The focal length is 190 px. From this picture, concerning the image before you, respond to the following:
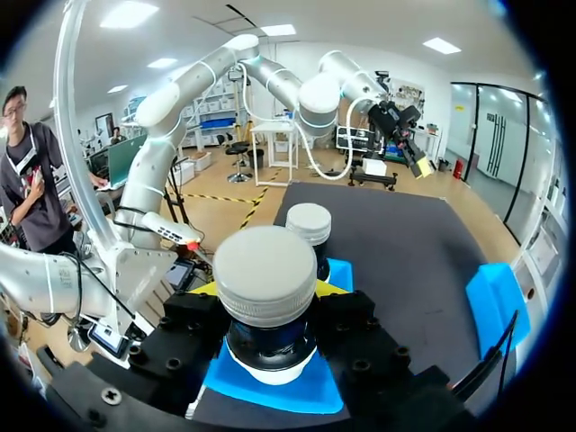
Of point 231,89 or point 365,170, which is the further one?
point 231,89

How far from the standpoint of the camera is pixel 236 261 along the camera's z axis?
73mm

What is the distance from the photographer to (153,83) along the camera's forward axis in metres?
3.419

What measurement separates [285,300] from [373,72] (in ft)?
15.219

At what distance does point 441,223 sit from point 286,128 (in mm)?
1993

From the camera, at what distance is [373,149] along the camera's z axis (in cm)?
225.4

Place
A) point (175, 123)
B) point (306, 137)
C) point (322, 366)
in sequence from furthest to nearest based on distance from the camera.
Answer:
point (306, 137) → point (175, 123) → point (322, 366)

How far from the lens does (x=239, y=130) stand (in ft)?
12.013

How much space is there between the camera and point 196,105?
3650mm

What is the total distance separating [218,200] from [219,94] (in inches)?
112.19

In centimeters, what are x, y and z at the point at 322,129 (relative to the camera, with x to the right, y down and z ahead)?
(11.9, -21.8, 46.5)

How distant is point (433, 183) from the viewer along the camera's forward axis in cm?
249.0

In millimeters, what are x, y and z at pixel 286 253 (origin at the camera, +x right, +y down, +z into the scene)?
(3, 17, 75)

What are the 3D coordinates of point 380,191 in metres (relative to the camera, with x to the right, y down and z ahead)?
(0.376, -0.073, 0.629)

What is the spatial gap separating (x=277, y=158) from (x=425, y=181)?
8.604ft

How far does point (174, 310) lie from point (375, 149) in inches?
106.21

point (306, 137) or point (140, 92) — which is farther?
point (140, 92)

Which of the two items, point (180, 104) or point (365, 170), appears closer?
point (180, 104)

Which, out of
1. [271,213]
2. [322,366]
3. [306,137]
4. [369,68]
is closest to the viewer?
[322,366]

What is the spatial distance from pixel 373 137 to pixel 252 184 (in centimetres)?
173.4

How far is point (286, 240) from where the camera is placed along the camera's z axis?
3.15 inches

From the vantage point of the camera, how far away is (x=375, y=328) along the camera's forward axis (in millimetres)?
61

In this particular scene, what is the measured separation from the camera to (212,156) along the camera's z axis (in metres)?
3.621
